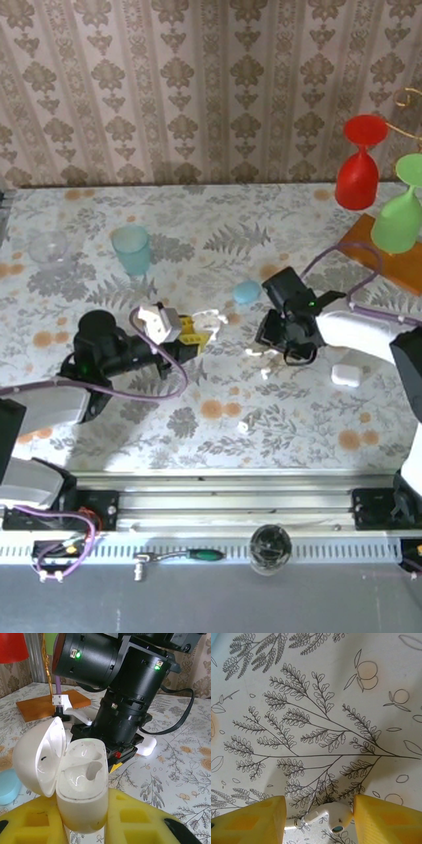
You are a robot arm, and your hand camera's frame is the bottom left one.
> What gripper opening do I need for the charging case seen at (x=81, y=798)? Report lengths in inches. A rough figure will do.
2 in
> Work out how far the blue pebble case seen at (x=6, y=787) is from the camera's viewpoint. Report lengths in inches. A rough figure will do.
11 in
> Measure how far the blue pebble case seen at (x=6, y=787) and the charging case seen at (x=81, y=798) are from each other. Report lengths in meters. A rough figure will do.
0.25 m
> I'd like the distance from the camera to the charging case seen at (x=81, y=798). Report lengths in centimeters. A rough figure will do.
6 cm
